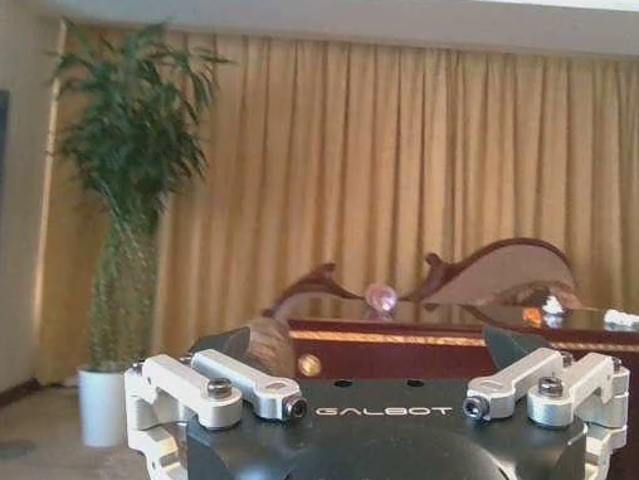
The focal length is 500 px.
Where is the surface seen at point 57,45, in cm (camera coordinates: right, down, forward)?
(-164.0, -121.5, 312.2)

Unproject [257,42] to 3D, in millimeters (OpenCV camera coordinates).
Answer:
(-406, -1294, 3219)

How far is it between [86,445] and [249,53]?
2.406 m

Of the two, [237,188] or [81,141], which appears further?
[237,188]

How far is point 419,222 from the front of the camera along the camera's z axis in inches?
124.89

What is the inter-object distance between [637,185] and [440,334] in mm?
2946

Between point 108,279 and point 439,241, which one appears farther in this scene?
point 439,241

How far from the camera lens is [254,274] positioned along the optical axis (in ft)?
10.454

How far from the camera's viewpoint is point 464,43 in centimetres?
302.0

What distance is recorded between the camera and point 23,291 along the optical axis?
3002 millimetres

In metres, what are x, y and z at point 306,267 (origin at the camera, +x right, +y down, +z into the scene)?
(-0.080, 0.173, 3.153)

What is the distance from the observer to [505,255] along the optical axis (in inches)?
103.63

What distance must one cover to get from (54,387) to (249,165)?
6.017ft

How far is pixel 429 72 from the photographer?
3199 mm

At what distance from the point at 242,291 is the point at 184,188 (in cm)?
75.0

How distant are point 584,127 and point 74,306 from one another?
11.524 ft

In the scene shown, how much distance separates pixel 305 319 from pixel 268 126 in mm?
2338

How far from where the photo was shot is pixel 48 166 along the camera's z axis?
3.137 m

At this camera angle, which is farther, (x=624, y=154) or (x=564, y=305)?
(x=624, y=154)

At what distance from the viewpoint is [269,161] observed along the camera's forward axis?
3.200 meters

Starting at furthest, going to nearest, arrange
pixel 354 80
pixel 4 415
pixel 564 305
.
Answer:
pixel 354 80
pixel 4 415
pixel 564 305

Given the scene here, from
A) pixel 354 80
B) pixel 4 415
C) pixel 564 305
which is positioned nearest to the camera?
pixel 564 305

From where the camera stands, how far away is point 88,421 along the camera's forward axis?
2395 mm
